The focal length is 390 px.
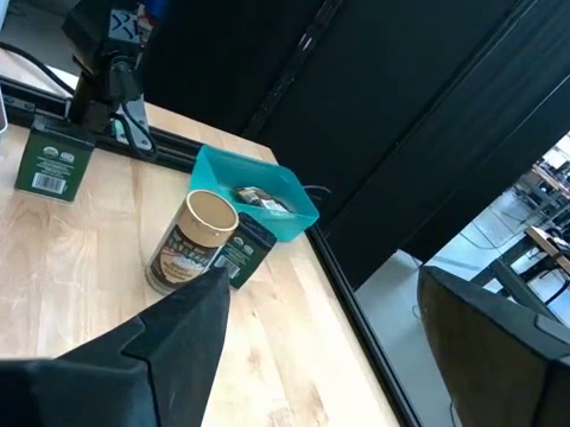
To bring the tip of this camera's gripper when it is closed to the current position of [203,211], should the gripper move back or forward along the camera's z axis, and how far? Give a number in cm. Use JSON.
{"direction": "forward", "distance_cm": 28.2}

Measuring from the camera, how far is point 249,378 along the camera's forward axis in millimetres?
396

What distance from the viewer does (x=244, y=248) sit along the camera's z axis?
453 millimetres

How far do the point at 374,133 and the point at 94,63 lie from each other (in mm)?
1159

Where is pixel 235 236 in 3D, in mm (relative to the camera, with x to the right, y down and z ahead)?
(-58, 27, 449)

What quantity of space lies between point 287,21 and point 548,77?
1.06 m

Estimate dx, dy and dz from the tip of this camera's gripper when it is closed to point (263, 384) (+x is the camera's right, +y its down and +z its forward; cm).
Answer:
(-3.4, 16.1, 29.1)

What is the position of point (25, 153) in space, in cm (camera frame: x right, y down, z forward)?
(-25.9, -6.0, 38.1)

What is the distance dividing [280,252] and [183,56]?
3.108ft

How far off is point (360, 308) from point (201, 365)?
519mm

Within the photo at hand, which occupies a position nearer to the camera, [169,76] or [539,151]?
[169,76]

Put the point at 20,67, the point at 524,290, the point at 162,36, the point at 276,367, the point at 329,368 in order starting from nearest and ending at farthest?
1. the point at 276,367
2. the point at 329,368
3. the point at 20,67
4. the point at 162,36
5. the point at 524,290

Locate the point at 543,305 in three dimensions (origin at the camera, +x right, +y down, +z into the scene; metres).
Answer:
(1.620, 0.577, 2.373)

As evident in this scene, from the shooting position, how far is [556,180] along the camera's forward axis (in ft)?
12.51

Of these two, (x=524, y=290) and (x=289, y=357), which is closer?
(x=289, y=357)

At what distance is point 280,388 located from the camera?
0.41 metres

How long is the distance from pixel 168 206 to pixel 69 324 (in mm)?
219

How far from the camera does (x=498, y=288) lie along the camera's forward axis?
2671 mm

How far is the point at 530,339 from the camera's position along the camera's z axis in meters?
0.06

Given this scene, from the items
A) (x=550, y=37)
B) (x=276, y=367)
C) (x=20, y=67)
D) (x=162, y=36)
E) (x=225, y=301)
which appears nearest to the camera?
(x=225, y=301)

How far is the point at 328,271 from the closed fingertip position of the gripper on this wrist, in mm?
519

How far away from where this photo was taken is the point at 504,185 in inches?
99.79

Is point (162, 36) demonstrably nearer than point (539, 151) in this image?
Yes

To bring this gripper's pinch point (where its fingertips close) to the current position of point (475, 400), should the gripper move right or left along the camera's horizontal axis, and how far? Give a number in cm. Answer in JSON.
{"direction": "right", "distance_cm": 2.8}

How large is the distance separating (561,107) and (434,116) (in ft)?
4.18

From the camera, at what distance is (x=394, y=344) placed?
2.10 m

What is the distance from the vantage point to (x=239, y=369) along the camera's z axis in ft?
1.30
